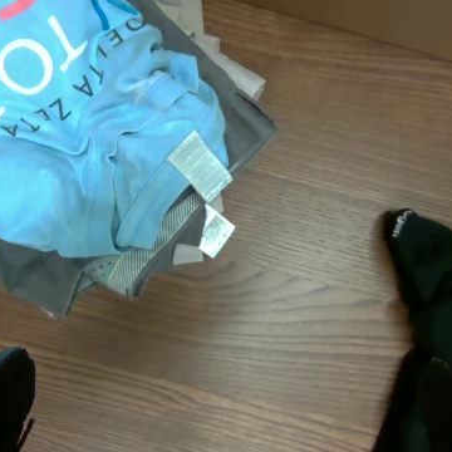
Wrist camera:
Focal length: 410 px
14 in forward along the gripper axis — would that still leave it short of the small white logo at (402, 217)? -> nope
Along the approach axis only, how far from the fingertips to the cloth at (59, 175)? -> 8 in
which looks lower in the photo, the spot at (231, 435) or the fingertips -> the spot at (231, 435)
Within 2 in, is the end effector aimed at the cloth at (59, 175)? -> nope
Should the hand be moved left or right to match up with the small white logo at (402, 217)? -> right
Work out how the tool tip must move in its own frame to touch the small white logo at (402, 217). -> right 6 in, down 3 in, forward 10 in
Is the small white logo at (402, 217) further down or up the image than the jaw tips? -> up
